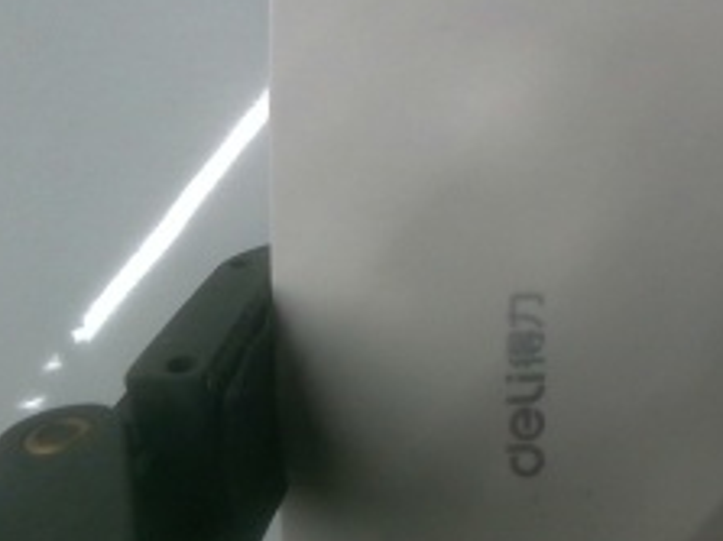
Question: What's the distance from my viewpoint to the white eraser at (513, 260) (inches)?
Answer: around 3.4 in

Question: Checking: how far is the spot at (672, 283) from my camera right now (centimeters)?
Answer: around 8.4 cm

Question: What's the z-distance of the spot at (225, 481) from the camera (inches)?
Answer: around 2.9 in

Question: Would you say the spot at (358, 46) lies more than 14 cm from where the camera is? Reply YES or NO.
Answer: NO

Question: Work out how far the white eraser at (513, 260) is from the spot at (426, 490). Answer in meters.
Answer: around 0.031 m

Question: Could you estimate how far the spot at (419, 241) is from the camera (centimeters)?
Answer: around 8.7 cm

